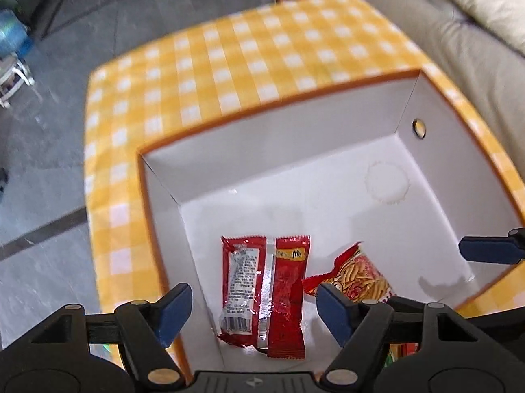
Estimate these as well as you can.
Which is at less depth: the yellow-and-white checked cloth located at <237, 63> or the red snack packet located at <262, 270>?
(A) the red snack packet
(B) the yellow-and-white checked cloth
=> A
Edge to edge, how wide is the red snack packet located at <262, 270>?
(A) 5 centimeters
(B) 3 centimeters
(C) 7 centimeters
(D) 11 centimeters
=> C
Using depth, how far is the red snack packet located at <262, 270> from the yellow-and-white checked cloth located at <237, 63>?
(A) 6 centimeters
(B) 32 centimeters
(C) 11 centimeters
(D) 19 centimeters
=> B
